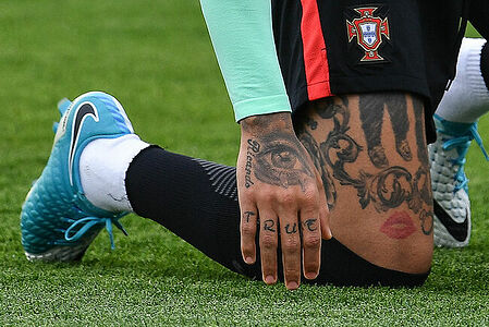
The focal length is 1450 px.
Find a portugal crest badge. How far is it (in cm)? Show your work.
Pixel: (368, 33)
Edges: (364, 8), (374, 61)
Size in pixels = sqrt((374 - 364)^2 + (61 - 8)^2) = 54 px
Physical size: about 6.3 cm
Depth = focal length * physical size / size in pixels = 1450 * 6.3 / 54 = 169.2 cm
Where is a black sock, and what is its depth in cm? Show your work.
Pixel: (219, 218)
Edges: (127, 172), (422, 283)
Size in pixels = sqrt((422 - 127)^2 + (283 - 172)^2) = 315 px
Physical size: about 37.4 cm
Depth = focal length * physical size / size in pixels = 1450 * 37.4 / 315 = 172.2 cm
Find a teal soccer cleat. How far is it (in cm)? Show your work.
Pixel: (62, 183)
Edges: (47, 259), (99, 92)
Size in pixels = sqrt((99 - 47)^2 + (259 - 92)^2) = 175 px
Physical size: about 22.0 cm
Depth = focal length * physical size / size in pixels = 1450 * 22.0 / 175 = 182.3 cm
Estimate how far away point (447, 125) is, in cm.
196.4
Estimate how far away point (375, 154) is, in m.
1.680
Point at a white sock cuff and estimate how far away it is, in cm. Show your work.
Pixel: (109, 170)
Edges: (99, 207), (118, 137)
Size in pixels = sqrt((118 - 99)^2 + (207 - 137)^2) = 73 px
Physical size: about 8.8 cm
Depth = focal length * physical size / size in pixels = 1450 * 8.8 / 73 = 174.8 cm
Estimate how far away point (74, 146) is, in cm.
180.7
